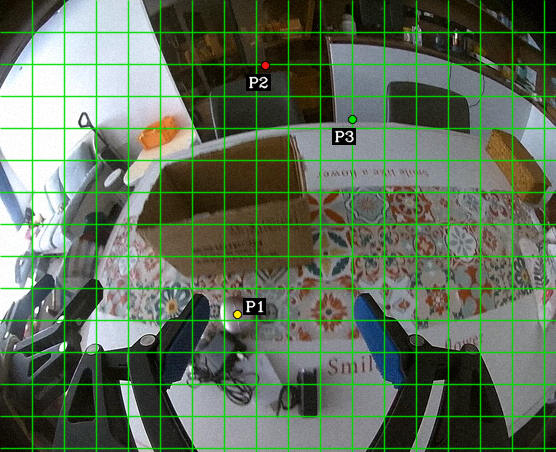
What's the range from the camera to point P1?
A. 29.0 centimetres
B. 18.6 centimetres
A. 29.0 centimetres
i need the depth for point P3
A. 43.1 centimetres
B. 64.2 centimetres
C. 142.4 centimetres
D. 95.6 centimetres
D. 95.6 centimetres
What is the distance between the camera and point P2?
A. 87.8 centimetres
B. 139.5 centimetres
A. 87.8 centimetres
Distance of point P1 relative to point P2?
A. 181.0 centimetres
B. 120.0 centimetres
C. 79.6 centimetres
B. 120.0 centimetres
